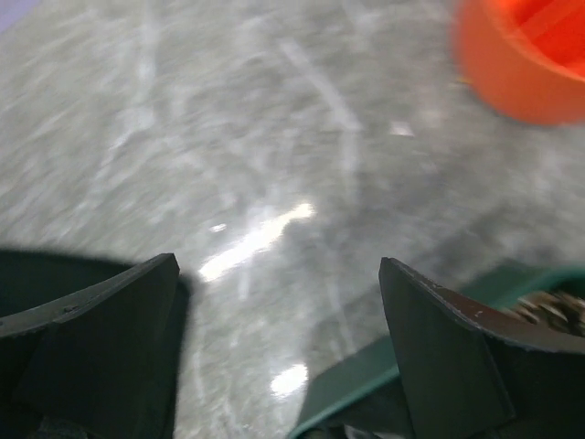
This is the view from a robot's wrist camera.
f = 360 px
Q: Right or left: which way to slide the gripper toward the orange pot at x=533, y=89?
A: It's right for the orange pot at x=533, y=89.
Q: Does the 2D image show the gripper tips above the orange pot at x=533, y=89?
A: No.
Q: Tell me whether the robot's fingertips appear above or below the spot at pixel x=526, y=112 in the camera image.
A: In the camera image, the robot's fingertips are below the spot at pixel x=526, y=112.
